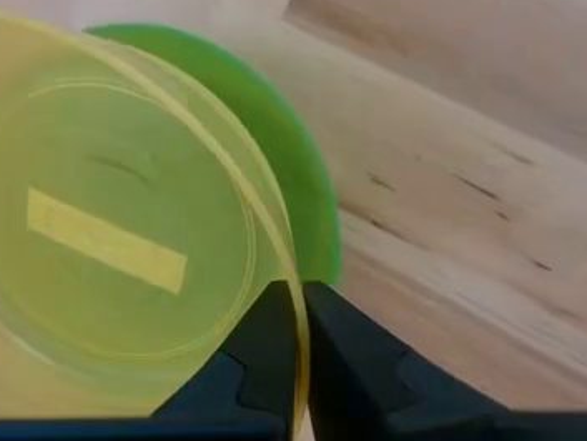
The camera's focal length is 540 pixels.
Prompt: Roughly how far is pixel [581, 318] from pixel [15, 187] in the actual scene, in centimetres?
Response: 16.9

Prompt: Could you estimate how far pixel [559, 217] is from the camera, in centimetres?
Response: 16.9

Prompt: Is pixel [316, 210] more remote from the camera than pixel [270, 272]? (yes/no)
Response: yes

